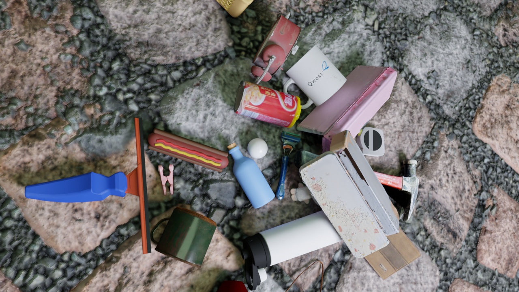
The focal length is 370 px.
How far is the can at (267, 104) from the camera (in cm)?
74.3
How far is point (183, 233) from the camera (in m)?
0.612
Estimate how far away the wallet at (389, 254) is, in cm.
78.1
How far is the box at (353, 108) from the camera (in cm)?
80.8
